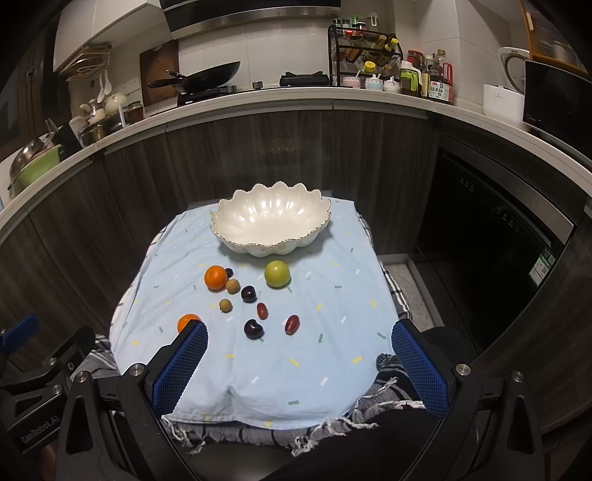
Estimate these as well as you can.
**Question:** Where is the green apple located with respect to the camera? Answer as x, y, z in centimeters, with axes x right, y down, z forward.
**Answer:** [-4.0, 2.9, 40.7]

